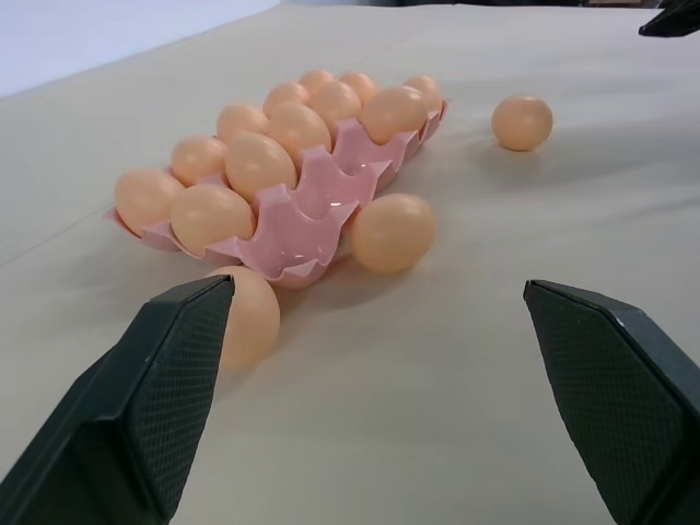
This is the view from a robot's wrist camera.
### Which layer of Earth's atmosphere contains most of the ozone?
Most of the ozone is in the stratosphere.

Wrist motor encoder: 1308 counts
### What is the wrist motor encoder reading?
The wrist motor encoder reads 1308 counts.

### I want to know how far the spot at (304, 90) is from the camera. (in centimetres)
Roughly 31.6 cm.

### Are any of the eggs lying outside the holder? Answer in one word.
Yes

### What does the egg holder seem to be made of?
It seems to be made of shiny plastic.

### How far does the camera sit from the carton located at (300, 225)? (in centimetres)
Roughly 22.2 cm.

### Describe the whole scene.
A holder partly filled with eggs sits on a pale tabletop, with some of its cups empty. A few more eggs lie loose on the table around it. Two dark gripper fingers reach in from the lower left and right.

